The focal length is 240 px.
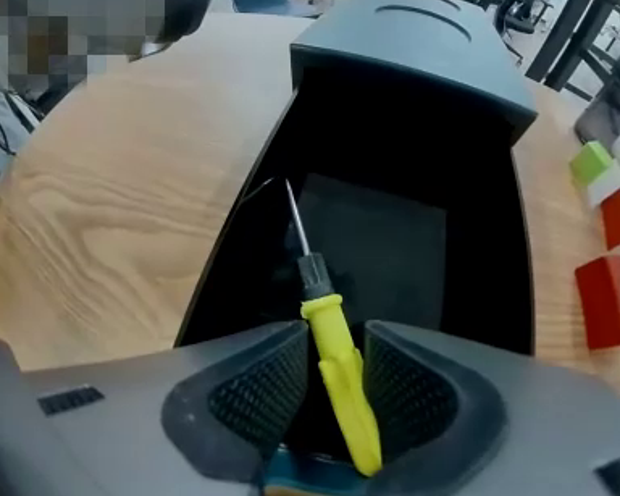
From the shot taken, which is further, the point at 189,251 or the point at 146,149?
the point at 146,149

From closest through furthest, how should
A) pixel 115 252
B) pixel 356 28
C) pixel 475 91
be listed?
pixel 475 91 < pixel 356 28 < pixel 115 252

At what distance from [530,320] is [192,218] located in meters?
0.19

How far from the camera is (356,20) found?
12.2cm

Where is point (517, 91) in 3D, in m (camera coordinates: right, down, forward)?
(0.124, -0.089, 0.095)

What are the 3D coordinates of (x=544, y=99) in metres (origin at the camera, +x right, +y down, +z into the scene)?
(0.315, -0.187, 0.199)

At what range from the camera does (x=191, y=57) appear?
0.23 meters

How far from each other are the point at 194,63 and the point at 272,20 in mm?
144

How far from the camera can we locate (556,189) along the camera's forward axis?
15.1 cm

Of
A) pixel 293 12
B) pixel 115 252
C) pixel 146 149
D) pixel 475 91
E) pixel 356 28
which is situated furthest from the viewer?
pixel 293 12

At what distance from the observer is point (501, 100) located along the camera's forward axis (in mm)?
94

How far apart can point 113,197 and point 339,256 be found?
0.587 feet

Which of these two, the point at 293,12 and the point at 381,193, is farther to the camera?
the point at 293,12

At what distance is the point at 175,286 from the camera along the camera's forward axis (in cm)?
13.9

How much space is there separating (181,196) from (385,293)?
150 mm

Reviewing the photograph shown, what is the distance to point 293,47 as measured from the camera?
0.11 metres

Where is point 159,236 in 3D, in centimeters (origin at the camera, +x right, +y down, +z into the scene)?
(-10.1, -0.5, 15.1)

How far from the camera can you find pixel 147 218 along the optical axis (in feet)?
0.51

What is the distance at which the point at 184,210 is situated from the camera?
0.515 feet

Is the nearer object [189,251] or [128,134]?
[189,251]

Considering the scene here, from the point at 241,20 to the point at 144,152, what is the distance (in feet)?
0.90

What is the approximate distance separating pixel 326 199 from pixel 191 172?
10.4 cm

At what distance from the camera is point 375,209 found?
15.6 centimetres
